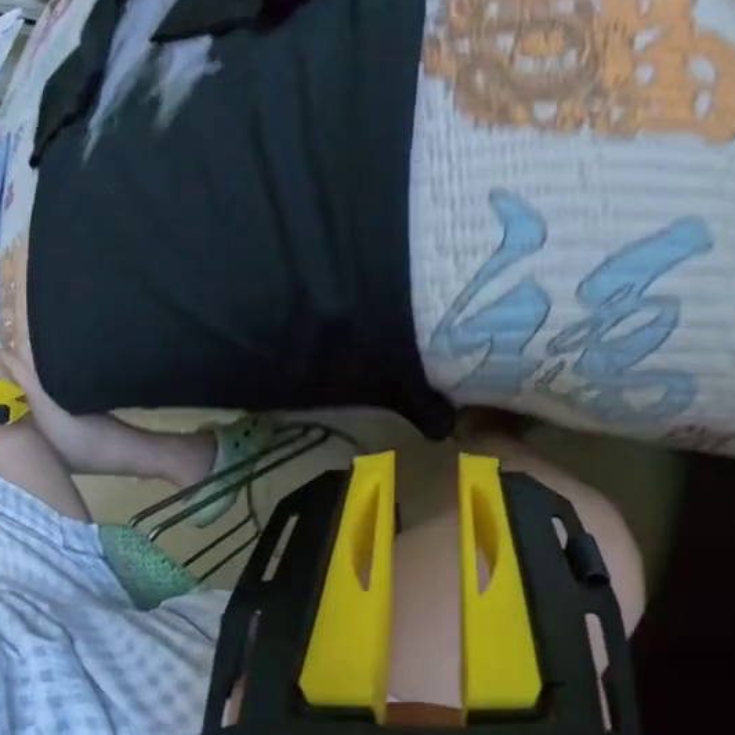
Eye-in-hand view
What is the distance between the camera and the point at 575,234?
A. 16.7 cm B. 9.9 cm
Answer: A
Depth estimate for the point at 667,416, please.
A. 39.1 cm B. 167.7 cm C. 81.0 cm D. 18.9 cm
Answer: D
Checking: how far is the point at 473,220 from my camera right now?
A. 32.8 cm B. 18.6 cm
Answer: B
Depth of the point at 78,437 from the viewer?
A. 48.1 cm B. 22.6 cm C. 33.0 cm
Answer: A
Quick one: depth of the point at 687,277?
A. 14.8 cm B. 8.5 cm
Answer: A
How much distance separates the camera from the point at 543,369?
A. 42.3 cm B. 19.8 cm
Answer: B
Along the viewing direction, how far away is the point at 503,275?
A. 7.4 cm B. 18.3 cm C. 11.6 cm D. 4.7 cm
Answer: B
